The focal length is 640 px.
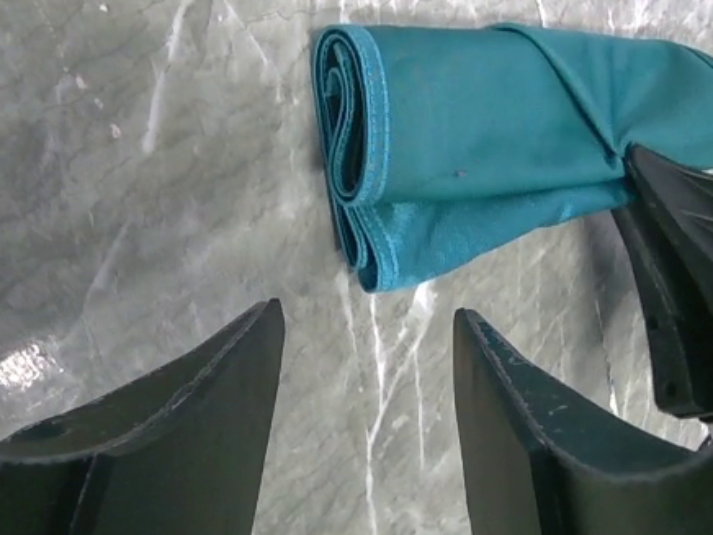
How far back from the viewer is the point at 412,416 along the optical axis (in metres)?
0.28

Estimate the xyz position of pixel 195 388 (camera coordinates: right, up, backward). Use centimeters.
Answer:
(-2.3, -1.8, -9.5)

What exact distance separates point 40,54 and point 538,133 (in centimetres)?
17.7

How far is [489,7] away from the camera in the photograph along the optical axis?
0.27 m

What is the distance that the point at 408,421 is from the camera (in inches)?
11.18

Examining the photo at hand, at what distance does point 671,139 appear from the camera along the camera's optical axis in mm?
292

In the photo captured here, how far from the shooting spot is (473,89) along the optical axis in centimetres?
23.2

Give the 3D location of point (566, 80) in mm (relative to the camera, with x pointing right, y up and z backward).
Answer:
(87, 78, -259)

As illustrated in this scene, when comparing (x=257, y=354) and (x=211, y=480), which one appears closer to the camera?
(x=211, y=480)

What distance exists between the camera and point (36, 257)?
18.4 cm

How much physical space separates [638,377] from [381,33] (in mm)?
294

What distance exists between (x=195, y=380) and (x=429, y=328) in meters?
0.19

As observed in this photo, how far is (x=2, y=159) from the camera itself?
175 millimetres

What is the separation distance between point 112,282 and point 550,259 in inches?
8.46

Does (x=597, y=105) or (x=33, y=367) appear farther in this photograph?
(x=597, y=105)

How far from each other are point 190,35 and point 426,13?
0.10 m

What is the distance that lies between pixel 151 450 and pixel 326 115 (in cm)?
17.1

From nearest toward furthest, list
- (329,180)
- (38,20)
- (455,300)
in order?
(38,20) → (329,180) → (455,300)

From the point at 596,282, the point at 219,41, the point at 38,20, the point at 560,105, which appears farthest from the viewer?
the point at 596,282

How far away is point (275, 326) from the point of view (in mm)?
146

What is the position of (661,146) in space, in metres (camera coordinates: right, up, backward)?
(0.143, 0.057, -0.290)

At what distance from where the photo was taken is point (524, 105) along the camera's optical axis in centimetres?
24.7

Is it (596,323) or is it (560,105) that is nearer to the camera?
(560,105)
